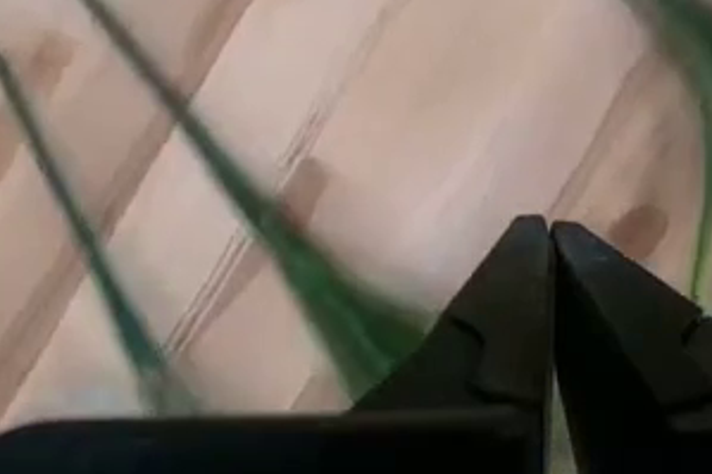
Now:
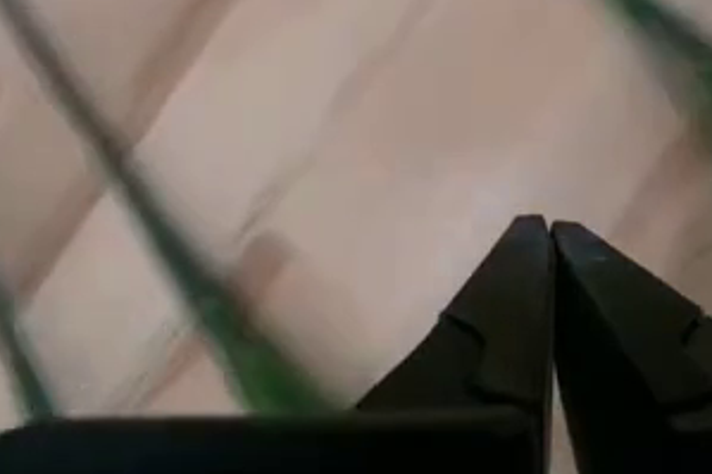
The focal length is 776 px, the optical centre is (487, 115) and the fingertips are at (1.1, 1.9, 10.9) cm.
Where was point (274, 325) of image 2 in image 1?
[322, 234]
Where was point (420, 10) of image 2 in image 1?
out of view
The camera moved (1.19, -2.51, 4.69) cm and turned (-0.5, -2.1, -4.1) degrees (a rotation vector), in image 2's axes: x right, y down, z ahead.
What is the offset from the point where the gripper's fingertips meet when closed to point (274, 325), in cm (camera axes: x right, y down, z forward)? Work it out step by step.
Same point in image 1: (322, 234)
Lens distortion: small
With the camera's turn undone = (322, 234) rotated by (0.5, 2.1, 4.1) degrees = (344, 215)
Parallax in y = 215 - 325 = -110 px
Pixels from centre = 215 - 115 = 100 px
Depth = (focal length * move down - pixels from centre * move ahead) / parallax = (776 * (-2.51) - 100 * 4.69) / (-110) = (-1947.76 - 469) / (-110) = -2416.76 / (-110) = 22.0 cm
Right of the camera = (x - centre x) * depth / focal length = (274 - 487) * 22.0 / 776 = -6.0 cm
Down from the camera = (y - centre y) * depth / focal length = (325 - 115) * 22.0 / 776 = 6.0 cm
Offset = (right, down, depth) - fingertips = (-6.0, 6.0, 22.0) - (1.1, 1.9, 10.9) = (-7.1, 4.1, 11.1) cm
Between the fingers? no
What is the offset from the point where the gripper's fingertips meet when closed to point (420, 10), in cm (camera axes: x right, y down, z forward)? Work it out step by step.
Same point in image 1: out of view, so can't triangulate
Depth by eye ≈ 21.3 cm
Right of the camera = (x - centre x) * depth / focal length = (420 - 487) * 21.3 / 776 = -1.8 cm
Down from the camera = (y - centre y) * depth / focal length = (10 - 115) * 21.3 / 776 = -2.9 cm
Offset = (right, down, depth) - fingertips = (-1.8, -2.9, 21.3) - (1.1, 1.9, 10.9) = (-2.9, -4.8, 10.4) cm
Between the fingers? no
